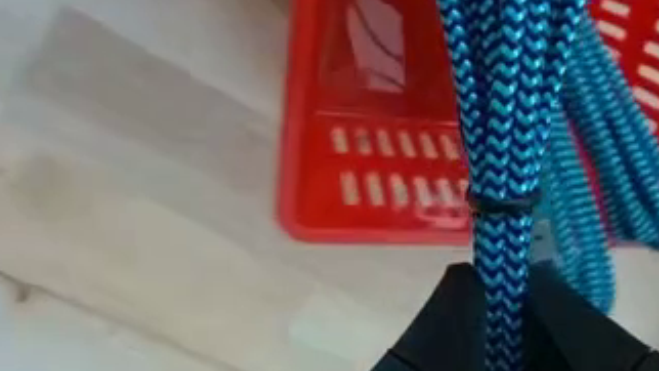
Input: From this vantage point, how far off is the point at (x=275, y=234)?
1: 12 cm 2: 6 cm 3: 24 cm
Output: 3
Input: Next: the point at (x=93, y=189) or the point at (x=508, y=101), which is closer to the camera?
1: the point at (x=508, y=101) 2: the point at (x=93, y=189)
Output: 1
Input: Which of the point at (x=481, y=212) or the point at (x=242, y=205) is the shorter distance from the camera?
1: the point at (x=481, y=212) 2: the point at (x=242, y=205)
Output: 1
Input: Report the depth value at the point at (x=412, y=255).
1: 25 cm 2: 13 cm
Output: 1
Input: Is the point at (x=195, y=228) less than 9.9 cm away from where the picture was taken?
1: No 2: Yes
Output: 1
Input: The point at (x=481, y=212) from the point at (x=93, y=189), distance?
1: 6 cm 2: 8 cm 3: 12 cm 4: 17 cm
Output: 4
